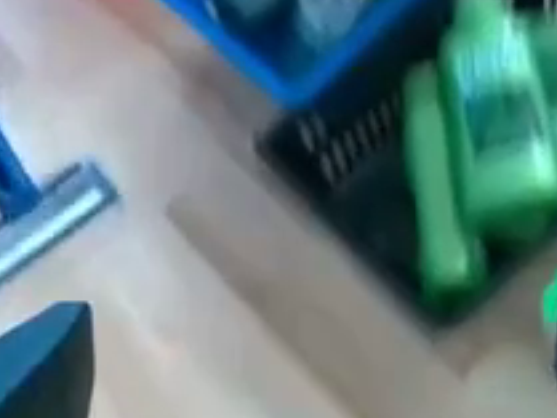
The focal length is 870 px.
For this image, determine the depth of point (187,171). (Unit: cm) 42.0cm
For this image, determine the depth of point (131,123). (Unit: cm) 44.1cm
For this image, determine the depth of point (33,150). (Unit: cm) 45.3cm
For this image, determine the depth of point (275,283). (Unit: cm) 38.3cm
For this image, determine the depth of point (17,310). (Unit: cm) 41.7cm
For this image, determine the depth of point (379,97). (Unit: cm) 37.2cm
